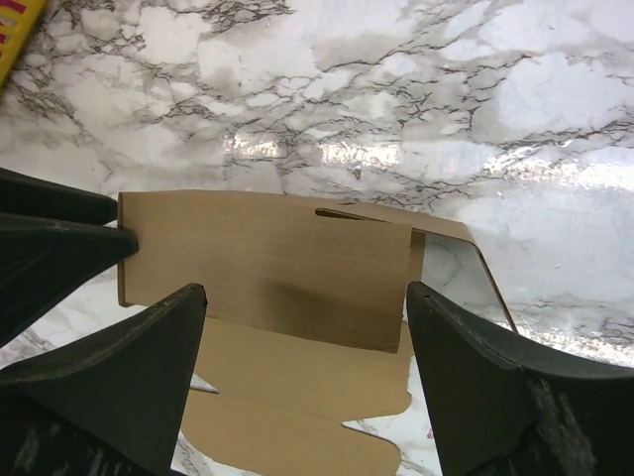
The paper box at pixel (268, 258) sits 17.2 cm from the camera.
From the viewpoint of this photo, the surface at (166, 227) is 18.9 cm away.
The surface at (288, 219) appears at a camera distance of 16.8 cm.
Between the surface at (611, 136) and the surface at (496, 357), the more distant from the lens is the surface at (611, 136).
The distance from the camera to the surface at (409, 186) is 24.9 cm.
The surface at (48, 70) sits 33.0 cm from the camera.
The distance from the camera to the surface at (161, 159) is 30.4 cm.
